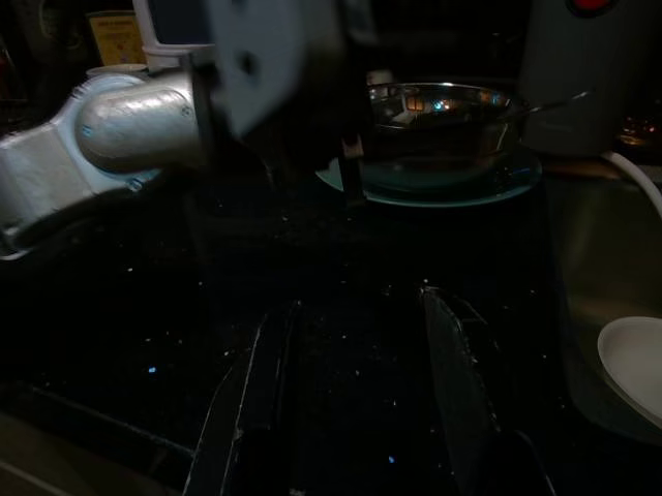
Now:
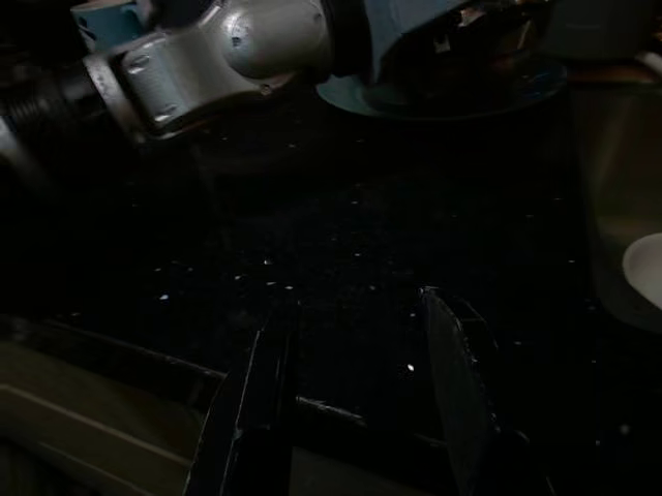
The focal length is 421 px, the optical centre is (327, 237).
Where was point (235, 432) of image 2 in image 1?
on the gripper
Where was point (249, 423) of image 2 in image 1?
on the gripper
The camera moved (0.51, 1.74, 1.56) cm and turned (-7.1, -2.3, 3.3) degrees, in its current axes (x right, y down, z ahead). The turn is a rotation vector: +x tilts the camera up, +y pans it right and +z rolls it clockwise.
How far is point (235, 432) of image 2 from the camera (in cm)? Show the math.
Same point in image 1: it moves with the camera, so can't triangulate
Estimated depth ≈ 6.5 cm
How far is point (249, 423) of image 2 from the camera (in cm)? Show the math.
Same point in image 1: it moves with the camera, so can't triangulate
Estimated depth ≈ 6.6 cm
